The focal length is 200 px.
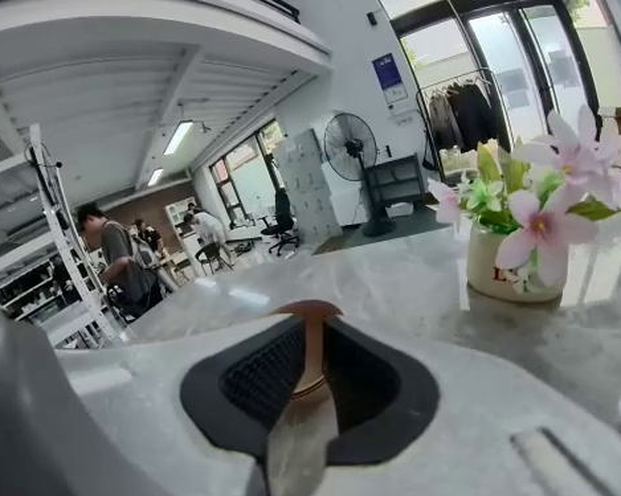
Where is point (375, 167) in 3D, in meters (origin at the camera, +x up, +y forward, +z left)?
(1.147, 2.639, -0.936)

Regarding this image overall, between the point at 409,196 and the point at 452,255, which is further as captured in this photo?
the point at 409,196

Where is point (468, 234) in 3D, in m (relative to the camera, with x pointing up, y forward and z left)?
(0.016, 0.317, -0.294)

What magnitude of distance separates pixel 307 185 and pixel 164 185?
453.0 centimetres

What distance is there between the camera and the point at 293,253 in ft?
11.73

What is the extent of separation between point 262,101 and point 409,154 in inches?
113.31

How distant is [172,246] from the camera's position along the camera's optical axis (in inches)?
204.41

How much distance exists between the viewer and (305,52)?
6.030ft

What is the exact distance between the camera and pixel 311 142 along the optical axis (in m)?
2.74

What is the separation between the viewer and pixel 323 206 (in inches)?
125.03

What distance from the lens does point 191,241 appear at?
5.39 metres

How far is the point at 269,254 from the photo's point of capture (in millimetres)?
3999

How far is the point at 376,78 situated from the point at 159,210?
236.74 inches

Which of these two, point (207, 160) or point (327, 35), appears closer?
point (327, 35)

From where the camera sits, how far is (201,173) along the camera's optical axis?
517.7 centimetres

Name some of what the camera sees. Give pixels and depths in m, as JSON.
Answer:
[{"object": "bowl", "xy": [309, 311], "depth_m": 0.237}]

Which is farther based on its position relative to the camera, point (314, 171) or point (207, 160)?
point (207, 160)

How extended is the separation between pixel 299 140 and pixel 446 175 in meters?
2.32
